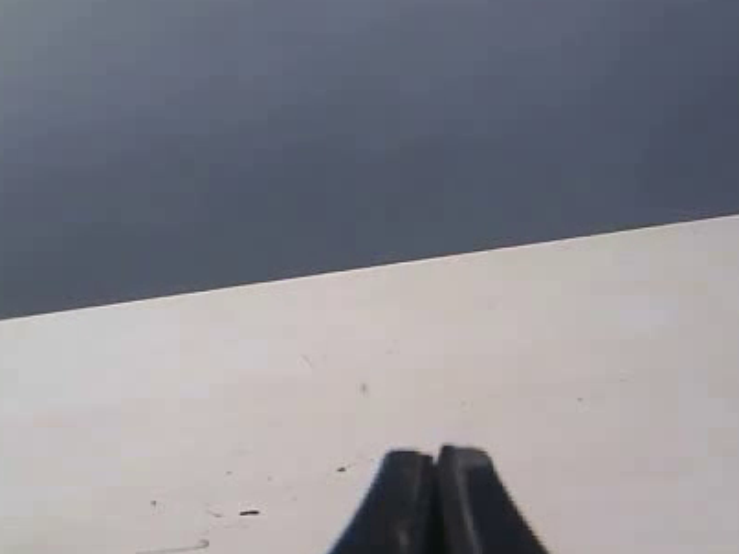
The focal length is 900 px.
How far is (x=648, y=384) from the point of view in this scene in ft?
1.632

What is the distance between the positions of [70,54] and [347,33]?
0.832ft

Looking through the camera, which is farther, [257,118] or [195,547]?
[257,118]

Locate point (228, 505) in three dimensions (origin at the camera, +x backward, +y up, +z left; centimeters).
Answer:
(-47.1, -11.7, 7.2)

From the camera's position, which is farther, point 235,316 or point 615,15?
point 615,15

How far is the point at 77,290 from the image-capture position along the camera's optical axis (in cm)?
96.4

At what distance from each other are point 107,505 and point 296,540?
11.8 cm

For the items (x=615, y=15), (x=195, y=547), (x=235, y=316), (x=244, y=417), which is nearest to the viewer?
(x=195, y=547)

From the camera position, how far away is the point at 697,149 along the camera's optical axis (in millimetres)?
861

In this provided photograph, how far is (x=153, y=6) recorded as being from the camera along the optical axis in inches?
32.78

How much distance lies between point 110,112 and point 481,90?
350 millimetres

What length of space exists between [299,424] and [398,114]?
0.419m

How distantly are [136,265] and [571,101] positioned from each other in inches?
18.35

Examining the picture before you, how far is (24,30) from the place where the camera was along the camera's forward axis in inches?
33.43

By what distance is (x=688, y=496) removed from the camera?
0.412 metres

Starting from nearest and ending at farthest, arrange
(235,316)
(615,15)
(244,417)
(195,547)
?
(195,547), (244,417), (235,316), (615,15)

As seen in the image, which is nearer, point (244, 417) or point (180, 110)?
point (244, 417)

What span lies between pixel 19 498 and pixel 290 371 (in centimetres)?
16.7

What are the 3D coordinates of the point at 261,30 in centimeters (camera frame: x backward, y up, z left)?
(-83.6, 22.5, 9.8)

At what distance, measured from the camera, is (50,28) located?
2.779 feet

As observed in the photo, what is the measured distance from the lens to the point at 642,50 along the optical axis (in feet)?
2.702

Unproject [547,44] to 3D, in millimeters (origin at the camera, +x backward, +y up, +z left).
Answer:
(-827, 215, -164)

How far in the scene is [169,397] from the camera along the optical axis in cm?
58.4
